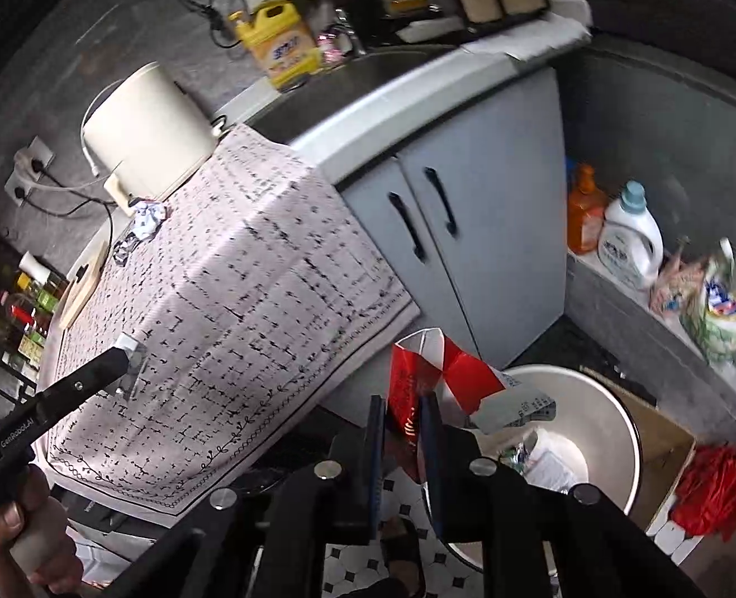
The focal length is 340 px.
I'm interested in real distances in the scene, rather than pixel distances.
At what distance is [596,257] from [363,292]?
0.62m

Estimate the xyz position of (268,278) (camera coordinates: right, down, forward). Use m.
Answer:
(-0.115, -0.025, 0.387)

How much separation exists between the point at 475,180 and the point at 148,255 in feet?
1.70

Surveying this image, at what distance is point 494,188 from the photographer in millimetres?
503

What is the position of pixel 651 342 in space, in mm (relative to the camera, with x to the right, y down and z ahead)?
(694, 99, 627)

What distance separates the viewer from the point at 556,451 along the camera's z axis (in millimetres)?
449

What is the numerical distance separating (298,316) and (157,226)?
0.32 metres

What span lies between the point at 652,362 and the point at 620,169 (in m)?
0.51

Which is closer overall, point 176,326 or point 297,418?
point 176,326

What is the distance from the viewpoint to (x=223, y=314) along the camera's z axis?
38.4 cm

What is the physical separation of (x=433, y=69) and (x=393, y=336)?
1.358ft

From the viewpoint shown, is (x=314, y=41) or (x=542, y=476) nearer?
(x=542, y=476)

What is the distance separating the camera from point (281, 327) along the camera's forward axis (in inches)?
17.00

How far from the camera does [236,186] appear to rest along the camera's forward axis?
1.335 ft

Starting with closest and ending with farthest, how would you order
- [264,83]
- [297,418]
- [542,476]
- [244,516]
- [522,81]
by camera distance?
[244,516]
[522,81]
[542,476]
[297,418]
[264,83]

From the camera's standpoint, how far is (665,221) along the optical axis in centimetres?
51.7

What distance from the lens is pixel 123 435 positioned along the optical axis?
391 mm

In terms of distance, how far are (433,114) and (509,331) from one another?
0.62 m

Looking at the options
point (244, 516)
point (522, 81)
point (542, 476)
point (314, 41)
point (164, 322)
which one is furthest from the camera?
point (314, 41)

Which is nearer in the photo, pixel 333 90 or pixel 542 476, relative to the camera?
pixel 542 476

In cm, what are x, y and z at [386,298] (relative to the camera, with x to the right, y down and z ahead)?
(2.7, -0.1, 49.9)

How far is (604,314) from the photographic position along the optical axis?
2.505 feet

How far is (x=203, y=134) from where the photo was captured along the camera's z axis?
0.56 meters
